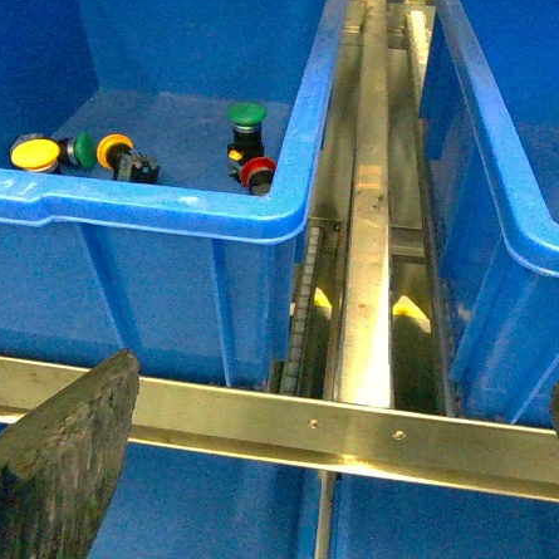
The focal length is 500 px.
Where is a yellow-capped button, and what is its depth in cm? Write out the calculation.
Pixel: (35, 152)
Endpoints: (10, 153), (60, 153)
Size in pixels = 60 - 10 = 50 px
Actual size ≈ 4.6 cm
Depth = focal length * actual size / size in pixels = 500 * 4.6 / 50 = 46.0 cm
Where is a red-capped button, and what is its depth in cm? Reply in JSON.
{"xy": [258, 173], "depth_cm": 51.6}
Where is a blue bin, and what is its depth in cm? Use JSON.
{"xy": [148, 214], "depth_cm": 22.5}
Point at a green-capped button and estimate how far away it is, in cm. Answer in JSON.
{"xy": [245, 118], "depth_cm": 54.6}
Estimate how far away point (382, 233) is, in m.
0.414
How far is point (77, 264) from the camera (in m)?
0.269
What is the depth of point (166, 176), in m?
0.546
